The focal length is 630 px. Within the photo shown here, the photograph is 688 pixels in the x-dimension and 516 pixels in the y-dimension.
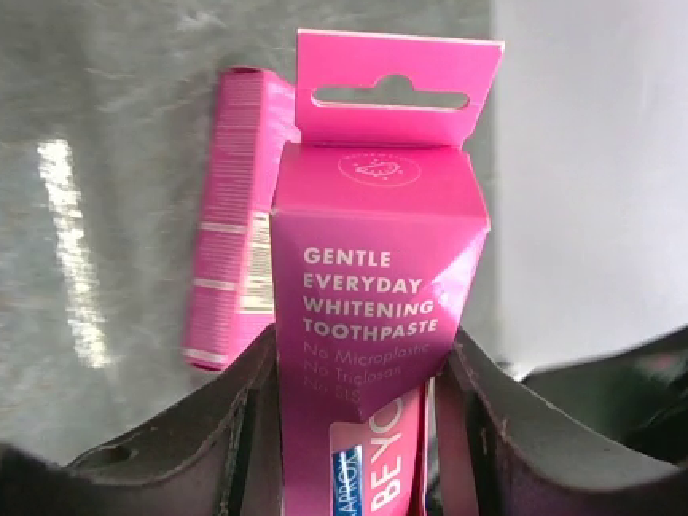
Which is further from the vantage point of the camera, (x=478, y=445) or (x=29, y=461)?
(x=478, y=445)

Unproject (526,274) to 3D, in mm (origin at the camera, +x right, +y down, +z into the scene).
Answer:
(235, 22, 797)

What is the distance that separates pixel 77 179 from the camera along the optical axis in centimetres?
27.7

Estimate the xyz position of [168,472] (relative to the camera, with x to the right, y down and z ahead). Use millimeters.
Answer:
(-18, 22, 64)

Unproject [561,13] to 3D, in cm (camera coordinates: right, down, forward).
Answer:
(24.3, -27.4, 68.4)

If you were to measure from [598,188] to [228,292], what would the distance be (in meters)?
0.547

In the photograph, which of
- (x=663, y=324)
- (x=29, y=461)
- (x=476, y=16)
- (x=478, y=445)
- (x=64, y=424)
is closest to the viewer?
(x=29, y=461)

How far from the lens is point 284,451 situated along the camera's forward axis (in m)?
0.124

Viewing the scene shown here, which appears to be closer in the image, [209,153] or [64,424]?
[64,424]

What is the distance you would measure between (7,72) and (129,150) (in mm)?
64

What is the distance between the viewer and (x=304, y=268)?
0.105 metres

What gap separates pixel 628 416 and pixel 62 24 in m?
0.292

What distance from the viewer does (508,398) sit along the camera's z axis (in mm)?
93

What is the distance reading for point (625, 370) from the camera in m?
0.243

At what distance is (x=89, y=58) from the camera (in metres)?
0.277

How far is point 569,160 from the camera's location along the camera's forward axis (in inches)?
28.68

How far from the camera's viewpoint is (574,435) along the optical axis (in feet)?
0.258

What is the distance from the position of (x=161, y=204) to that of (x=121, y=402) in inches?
3.89

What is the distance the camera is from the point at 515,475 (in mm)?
61

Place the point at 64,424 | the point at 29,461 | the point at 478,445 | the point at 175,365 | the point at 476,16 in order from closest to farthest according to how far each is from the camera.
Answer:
1. the point at 29,461
2. the point at 478,445
3. the point at 64,424
4. the point at 175,365
5. the point at 476,16

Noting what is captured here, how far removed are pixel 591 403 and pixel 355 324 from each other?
0.180 m
